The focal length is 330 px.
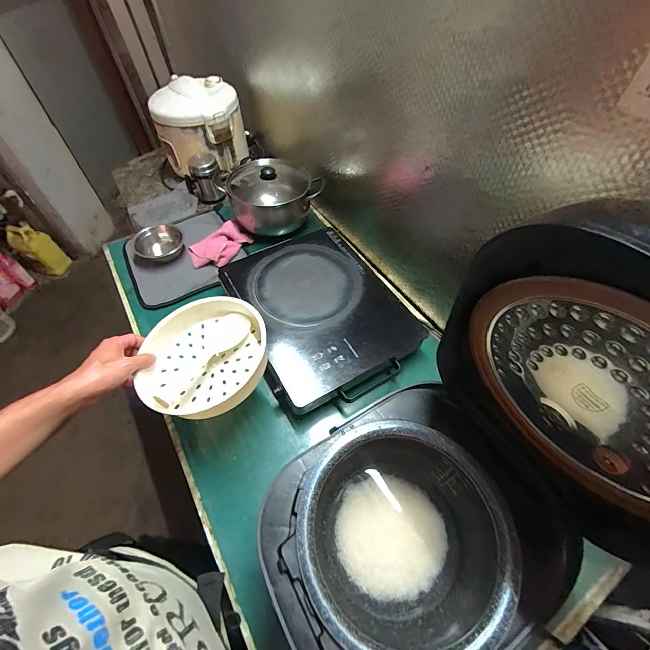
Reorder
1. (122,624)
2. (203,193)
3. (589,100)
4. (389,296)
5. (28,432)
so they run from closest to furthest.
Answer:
(122,624) < (589,100) < (28,432) < (389,296) < (203,193)

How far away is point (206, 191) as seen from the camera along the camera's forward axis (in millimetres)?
1051

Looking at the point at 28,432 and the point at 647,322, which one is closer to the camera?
the point at 647,322

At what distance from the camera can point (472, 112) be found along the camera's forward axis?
0.486m

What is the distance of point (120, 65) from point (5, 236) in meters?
1.167

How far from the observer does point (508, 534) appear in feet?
1.165

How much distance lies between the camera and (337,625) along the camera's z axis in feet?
1.024

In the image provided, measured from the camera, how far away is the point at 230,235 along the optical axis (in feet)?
2.925

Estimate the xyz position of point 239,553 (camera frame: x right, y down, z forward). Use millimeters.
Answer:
(-135, 360, 521)

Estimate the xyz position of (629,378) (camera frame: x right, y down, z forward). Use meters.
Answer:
(0.214, 0.037, 0.232)

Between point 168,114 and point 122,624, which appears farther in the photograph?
point 168,114

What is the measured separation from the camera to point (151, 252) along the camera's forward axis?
91.1cm

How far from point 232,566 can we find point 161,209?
3.341 feet

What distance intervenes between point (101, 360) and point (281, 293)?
0.366 m

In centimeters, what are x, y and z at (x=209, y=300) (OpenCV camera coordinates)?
(-20.6, -4.4, 58.9)

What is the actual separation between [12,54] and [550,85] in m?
2.297

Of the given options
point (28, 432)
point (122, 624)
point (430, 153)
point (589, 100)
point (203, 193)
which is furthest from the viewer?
point (203, 193)

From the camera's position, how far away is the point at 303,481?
0.402 meters

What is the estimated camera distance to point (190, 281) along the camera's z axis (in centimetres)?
86.3

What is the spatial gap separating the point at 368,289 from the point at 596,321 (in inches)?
20.53

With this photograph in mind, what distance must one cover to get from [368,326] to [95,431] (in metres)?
1.458

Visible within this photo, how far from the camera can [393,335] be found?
66.0 centimetres

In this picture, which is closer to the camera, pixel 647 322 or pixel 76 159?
pixel 647 322
